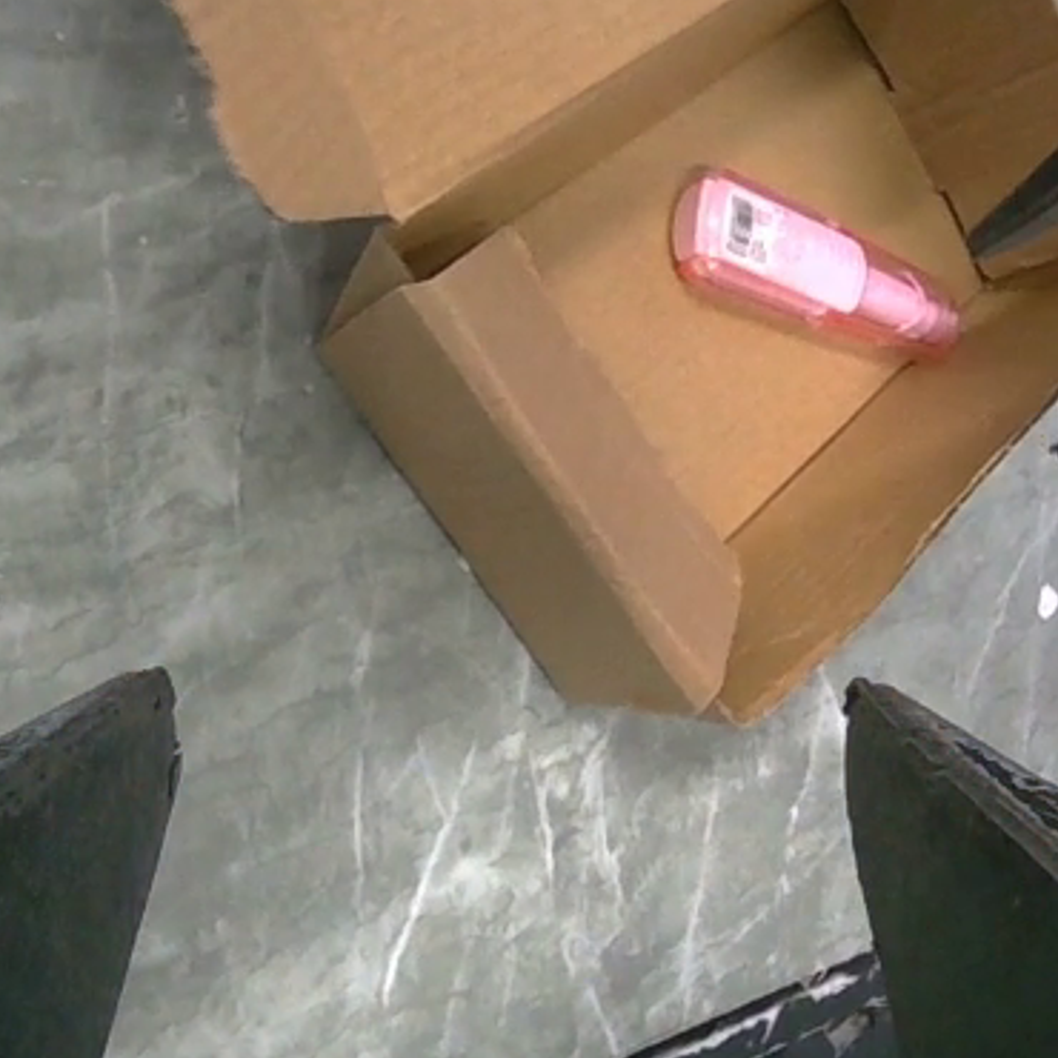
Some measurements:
Operator: What is the camera-relative position of the pink translucent tube, in cm, with the axes x right, y up, z backward?
Robot: [4.8, 6.9, -28.1]
